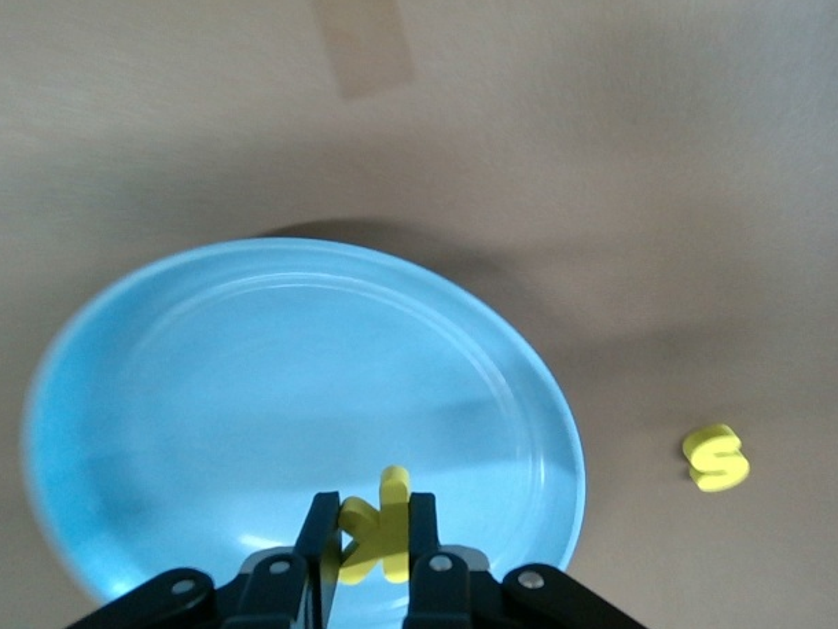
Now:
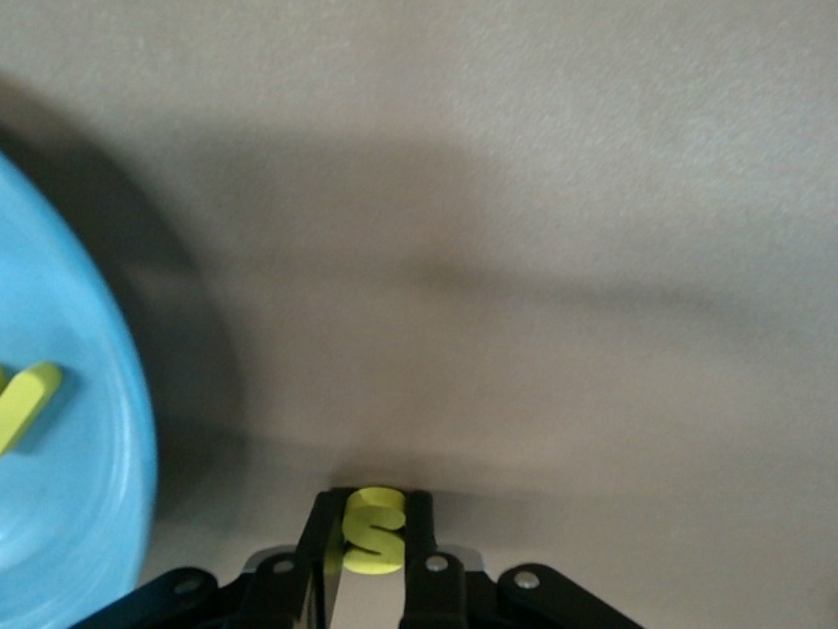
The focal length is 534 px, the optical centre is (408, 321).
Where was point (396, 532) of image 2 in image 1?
[736, 453]
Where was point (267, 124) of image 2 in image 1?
[592, 195]
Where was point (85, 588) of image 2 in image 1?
[519, 556]
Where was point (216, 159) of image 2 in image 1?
[558, 232]
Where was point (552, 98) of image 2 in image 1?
[811, 106]
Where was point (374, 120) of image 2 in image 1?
[672, 167]
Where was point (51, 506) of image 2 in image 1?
[471, 508]
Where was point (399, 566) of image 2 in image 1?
[744, 479]
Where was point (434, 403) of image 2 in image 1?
[746, 353]
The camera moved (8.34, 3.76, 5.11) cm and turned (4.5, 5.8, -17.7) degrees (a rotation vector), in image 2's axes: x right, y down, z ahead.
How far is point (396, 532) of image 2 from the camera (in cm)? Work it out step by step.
Match in image 1: (736, 453)
Lens distortion: small
Corrected for the turn = (736, 453) rotated by (-4.5, -5.8, 17.7) degrees = (615, 574)
Disparity in x = 615 - 396 = 219 px
Pixels from centre = 615 - 408 = 207 px
Depth = (focal length · move right - pixels from centre · move ahead) / disparity = (534 · 8.34 - 207 · 5.11) / 219 = (4453.56 - 1057.77) / 219 = 3395.79 / 219 = 15.5 cm
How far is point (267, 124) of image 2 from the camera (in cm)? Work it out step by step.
Match in image 1: (592, 195)
Lens distortion: small
Corrected for the turn = (592, 195) rotated by (-4.5, -5.8, 17.7) degrees = (554, 292)
Disparity in x = 554 - 267 = 287 px
Pixels from centre = 554 - 408 = 146 px
Depth = (focal length · move right - pixels from centre · move ahead) / disparity = (534 · 8.34 - 146 · 5.11) / 287 = (4453.56 - 746.06) / 287 = 3707.5 / 287 = 12.9 cm
